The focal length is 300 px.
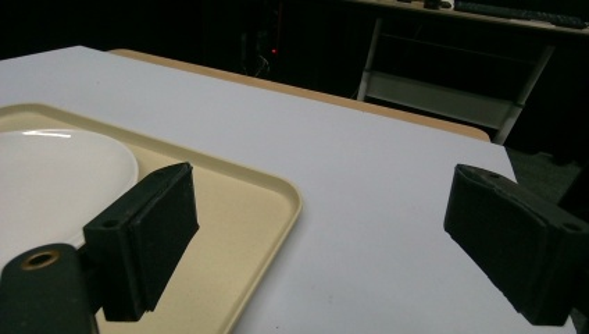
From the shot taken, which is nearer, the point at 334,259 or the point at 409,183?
the point at 334,259

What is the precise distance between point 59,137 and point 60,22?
1.317 m

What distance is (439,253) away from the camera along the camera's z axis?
24.5 centimetres

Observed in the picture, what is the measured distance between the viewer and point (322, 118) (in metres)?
0.428

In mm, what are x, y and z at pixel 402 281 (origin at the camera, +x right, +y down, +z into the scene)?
(79, 84, 219)

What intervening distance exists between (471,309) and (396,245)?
65mm

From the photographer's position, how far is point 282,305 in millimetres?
194

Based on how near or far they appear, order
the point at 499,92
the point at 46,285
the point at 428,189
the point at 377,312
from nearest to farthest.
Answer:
the point at 46,285, the point at 377,312, the point at 428,189, the point at 499,92

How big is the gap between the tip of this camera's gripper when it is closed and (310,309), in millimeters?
118

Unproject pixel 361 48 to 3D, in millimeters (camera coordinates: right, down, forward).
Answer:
(442, -772, 1962)

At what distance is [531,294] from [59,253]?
0.099 metres

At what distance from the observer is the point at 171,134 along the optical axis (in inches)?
13.82

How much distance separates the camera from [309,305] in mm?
196

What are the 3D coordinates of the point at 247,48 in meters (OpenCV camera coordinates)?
(-0.312, -0.804, 2.046)

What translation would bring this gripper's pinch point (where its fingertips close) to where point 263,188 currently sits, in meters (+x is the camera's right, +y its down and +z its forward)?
(-0.038, 0.014, 0.171)

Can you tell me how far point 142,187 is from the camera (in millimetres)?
76

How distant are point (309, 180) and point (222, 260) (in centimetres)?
12.6

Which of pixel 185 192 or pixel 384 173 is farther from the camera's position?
pixel 384 173

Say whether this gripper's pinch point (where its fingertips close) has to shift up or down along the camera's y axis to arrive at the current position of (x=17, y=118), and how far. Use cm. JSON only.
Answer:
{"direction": "up", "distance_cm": 6.0}

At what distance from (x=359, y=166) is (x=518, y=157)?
228.9 centimetres

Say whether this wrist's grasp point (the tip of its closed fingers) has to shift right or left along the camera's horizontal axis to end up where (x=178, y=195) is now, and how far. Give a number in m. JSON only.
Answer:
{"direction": "left", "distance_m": 0.040}

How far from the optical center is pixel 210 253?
218mm

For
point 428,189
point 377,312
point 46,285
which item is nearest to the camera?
point 46,285

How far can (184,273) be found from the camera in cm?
20.3

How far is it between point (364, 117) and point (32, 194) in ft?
1.285

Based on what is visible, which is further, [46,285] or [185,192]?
[185,192]

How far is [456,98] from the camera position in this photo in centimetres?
165.3
